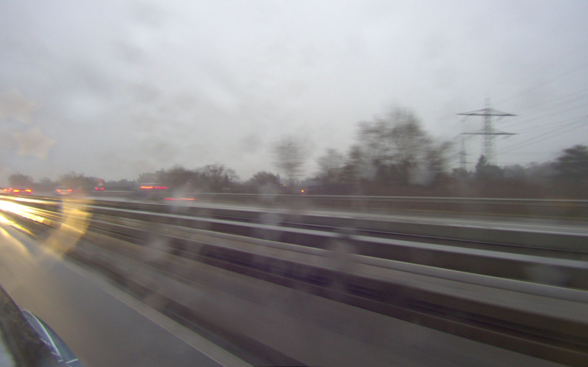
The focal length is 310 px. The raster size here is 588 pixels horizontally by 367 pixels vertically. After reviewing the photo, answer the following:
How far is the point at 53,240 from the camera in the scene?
862 cm

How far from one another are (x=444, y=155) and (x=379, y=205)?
1981cm

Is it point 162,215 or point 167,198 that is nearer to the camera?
point 162,215

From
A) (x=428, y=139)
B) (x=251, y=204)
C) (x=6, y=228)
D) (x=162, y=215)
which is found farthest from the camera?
(x=428, y=139)

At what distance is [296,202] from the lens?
75.2ft

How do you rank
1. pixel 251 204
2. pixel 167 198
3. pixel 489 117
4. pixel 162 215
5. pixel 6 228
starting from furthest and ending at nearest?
pixel 489 117 > pixel 251 204 > pixel 167 198 > pixel 6 228 > pixel 162 215

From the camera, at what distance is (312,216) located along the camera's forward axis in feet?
16.0

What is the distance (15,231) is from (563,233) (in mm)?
14344

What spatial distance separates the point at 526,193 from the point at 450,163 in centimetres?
1954

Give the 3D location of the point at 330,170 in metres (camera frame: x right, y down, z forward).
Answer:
(5.93, -1.72, 43.73)

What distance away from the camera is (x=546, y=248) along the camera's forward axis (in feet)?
10.6

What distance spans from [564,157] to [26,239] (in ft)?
285

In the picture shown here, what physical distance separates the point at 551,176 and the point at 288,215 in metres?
82.1

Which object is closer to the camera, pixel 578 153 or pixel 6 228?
pixel 6 228

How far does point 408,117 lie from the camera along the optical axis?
3818 cm

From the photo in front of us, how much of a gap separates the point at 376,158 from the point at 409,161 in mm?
3940

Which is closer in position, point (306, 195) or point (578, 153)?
point (306, 195)

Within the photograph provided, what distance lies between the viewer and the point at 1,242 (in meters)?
8.20

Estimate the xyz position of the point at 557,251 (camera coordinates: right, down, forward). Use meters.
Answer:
(2.79, 0.70, 3.19)

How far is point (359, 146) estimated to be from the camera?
42273mm

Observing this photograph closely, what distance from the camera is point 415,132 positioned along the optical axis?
3637cm

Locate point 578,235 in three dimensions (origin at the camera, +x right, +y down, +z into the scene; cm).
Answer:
(269, 49, 284)

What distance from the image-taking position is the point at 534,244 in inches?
125
